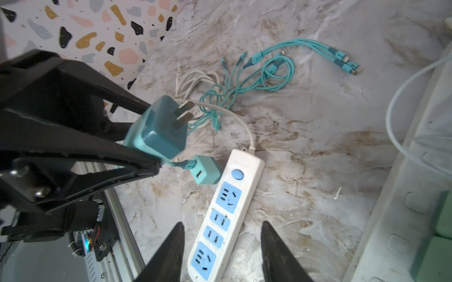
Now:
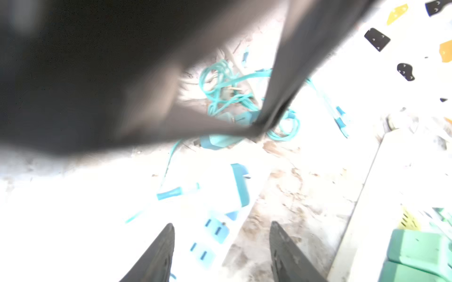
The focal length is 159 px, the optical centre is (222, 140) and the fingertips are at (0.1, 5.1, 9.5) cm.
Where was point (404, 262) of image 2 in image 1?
[440, 232]
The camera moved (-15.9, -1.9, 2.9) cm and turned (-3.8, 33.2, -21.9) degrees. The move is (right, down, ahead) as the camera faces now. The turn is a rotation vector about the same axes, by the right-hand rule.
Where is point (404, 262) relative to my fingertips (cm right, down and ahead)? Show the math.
Same point in image 1: (440, 232)
Lens distortion: small
Corrected for the turn = (440, 232) rotated by (3.8, -33.2, 21.9) degrees = (254, 224)
Parallax in x = 254 - 404 = -150 px
Pixels from centre = 254 - 222 = 32 px
Depth = (focal length * move right - pixels from centre * move ahead) / parallax = (159 * (-15.9) - 32 * 2.9) / (-150) = (-2528.1 - 92.8) / (-150) = -2620.9 / (-150) = 17.5 cm
Right of the camera: about 20.2 cm
Down from the camera: about 12.6 cm
From the fingertips = (right, down, depth) - fingertips = (20.2, 12.6, 17.5) - (0.1, 5.1, 9.5) = (20.1, 7.5, 8.0) cm
Between the fingers? no
